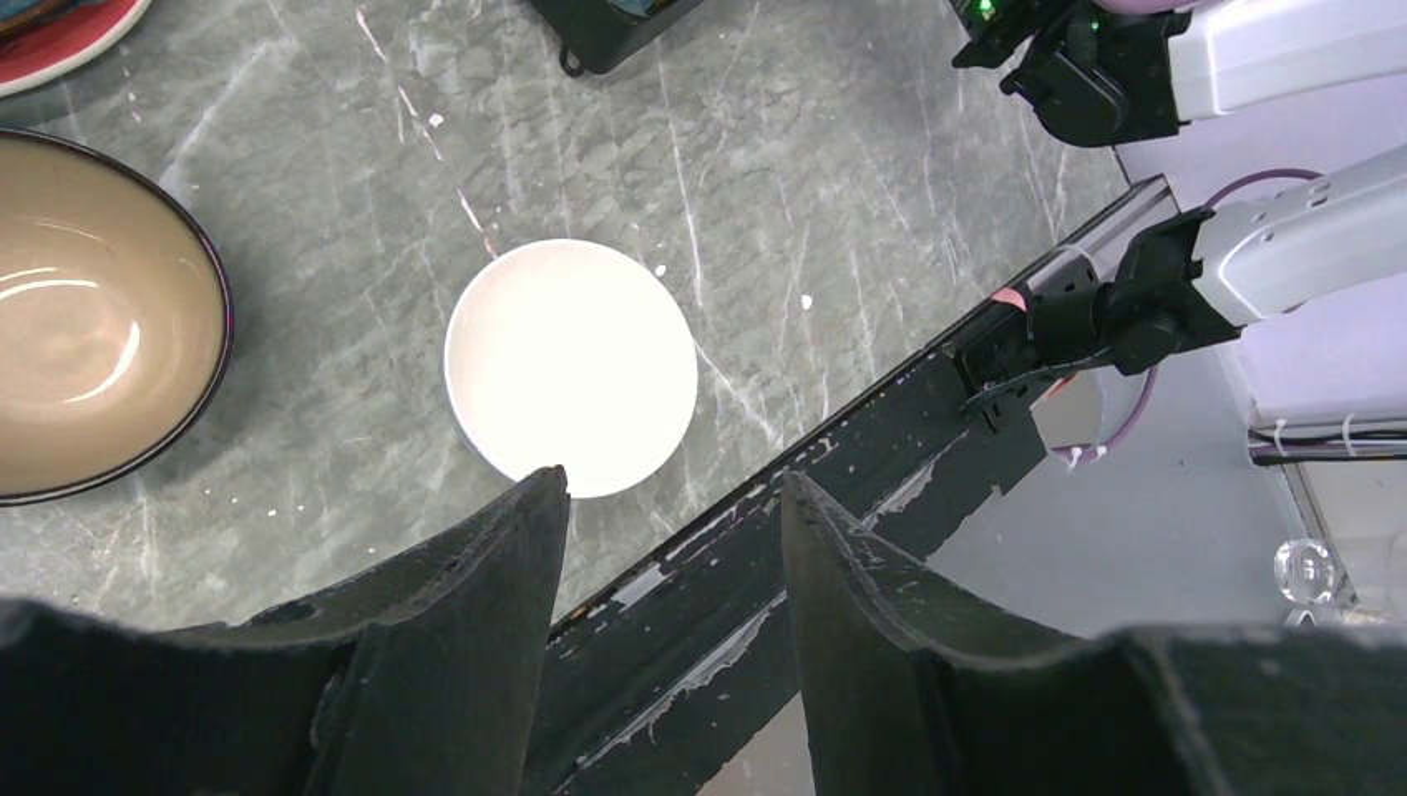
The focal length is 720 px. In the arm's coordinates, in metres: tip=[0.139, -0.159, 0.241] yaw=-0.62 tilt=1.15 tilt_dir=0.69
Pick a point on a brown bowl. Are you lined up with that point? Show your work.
Brown bowl: at (115, 289)
Where the gripper would land, going straight down: (452, 515)
Error right in the picture ≈ -0.140 m
Error up in the picture ≈ 0.084 m
Picture right, in the arm's axes = (cos(yaw), sin(yaw)) = (cos(-0.62), sin(-0.62)) = (0.814, -0.581)
Picture up, in the arm's axes = (-sin(yaw), cos(yaw)) = (0.581, 0.814)
Move = error right * picture right + error up * picture up = -0.140 * (0.814, -0.581) + 0.084 * (0.581, 0.814) = (-0.065, 0.150) m
New position = tip + move = (0.139, -0.159) + (-0.065, 0.150) = (0.074, -0.009) m
Distance to move = sqrt((-0.065)^2 + 0.150^2) = 0.163 m
Lined up (within 0.02 m)? 0.163 >= 0.02, so no
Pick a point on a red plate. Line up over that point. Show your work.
Red plate: at (55, 48)
Where the gripper would land, going straight down: (452, 515)
Error right in the picture ≈ -0.166 m
Error up in the picture ≈ 0.171 m
Picture right, in the arm's axes = (cos(yaw), sin(yaw)) = (cos(-0.62), sin(-0.62)) = (0.814, -0.581)
Picture up, in the arm's axes = (-sin(yaw), cos(yaw)) = (0.581, 0.814)
Move = error right * picture right + error up * picture up = -0.166 * (0.814, -0.581) + 0.171 * (0.581, 0.814) = (-0.036, 0.236) m
New position = tip + move = (0.139, -0.159) + (-0.036, 0.236) = (0.103, 0.077) m
Distance to move = sqrt((-0.036)^2 + 0.236^2) = 0.239 m
Already lined up (within 0.02 m)? 0.239 >= 0.02, so no
